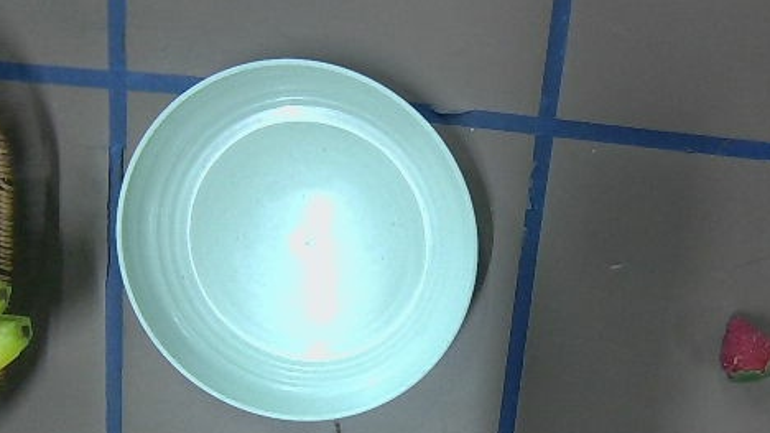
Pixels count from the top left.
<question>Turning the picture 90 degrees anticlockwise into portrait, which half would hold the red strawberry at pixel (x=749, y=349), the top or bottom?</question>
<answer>Top.</answer>
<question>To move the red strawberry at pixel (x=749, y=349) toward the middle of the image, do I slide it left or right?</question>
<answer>Left.</answer>
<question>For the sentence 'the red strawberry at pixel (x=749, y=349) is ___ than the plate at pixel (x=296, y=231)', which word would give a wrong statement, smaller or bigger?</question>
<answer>Bigger.</answer>
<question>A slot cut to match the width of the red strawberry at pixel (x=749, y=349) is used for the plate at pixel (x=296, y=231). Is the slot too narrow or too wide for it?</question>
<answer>Too narrow.</answer>
